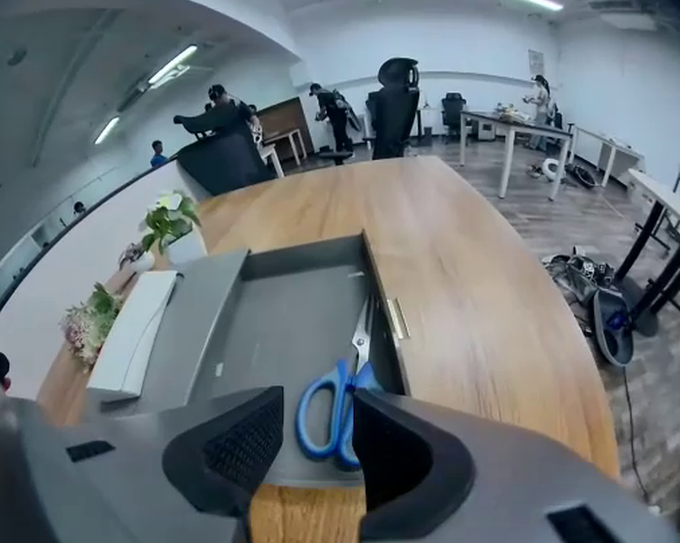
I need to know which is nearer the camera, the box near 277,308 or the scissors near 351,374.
The scissors
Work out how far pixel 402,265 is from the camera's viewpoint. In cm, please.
Roughly 24.7 cm
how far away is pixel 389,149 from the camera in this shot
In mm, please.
Roughly 1147 mm
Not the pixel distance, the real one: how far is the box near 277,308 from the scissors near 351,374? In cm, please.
Roughly 11.2 cm
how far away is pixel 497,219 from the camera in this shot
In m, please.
Roughly 0.289 m
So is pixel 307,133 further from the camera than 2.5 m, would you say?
Yes
